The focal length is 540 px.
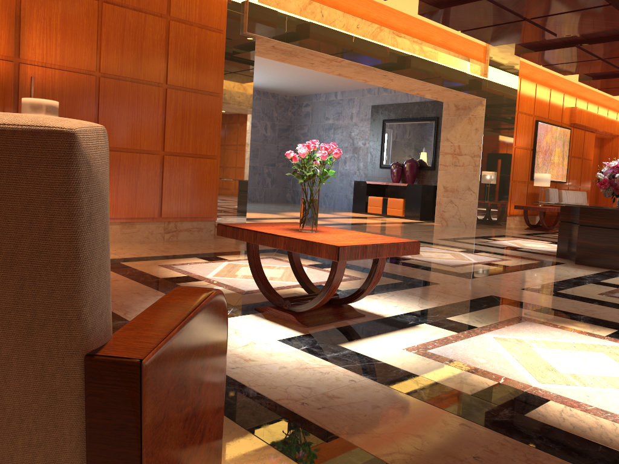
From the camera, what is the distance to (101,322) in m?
0.93

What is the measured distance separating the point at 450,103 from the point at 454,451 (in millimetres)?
10861

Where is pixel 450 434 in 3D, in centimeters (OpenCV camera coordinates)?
(50, 80, 192)

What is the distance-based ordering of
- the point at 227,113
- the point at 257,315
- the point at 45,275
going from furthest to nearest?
the point at 227,113 → the point at 257,315 → the point at 45,275

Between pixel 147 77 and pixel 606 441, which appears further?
pixel 147 77

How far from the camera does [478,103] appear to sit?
11.3 metres

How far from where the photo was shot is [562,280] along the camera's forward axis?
17.7 feet

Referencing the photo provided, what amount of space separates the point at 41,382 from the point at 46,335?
9cm

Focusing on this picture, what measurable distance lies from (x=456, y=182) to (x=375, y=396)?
10.0 m

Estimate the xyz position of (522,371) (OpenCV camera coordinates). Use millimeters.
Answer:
(1046, 789, 2630)

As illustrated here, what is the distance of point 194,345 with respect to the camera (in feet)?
3.79

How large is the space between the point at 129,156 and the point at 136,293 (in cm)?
281

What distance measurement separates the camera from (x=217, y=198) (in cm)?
703

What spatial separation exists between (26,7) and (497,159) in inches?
373

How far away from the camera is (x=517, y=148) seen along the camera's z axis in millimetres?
12481

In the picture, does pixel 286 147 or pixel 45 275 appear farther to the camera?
pixel 286 147

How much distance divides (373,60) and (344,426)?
7599 millimetres

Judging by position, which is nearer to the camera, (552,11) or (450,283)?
(450,283)

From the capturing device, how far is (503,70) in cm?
1160

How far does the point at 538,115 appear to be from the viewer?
12997 mm

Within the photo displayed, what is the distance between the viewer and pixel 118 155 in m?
6.07

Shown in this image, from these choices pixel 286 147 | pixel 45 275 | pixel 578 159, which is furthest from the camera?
pixel 286 147

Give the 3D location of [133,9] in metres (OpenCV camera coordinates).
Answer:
(-1.99, -2.28, 6.06)
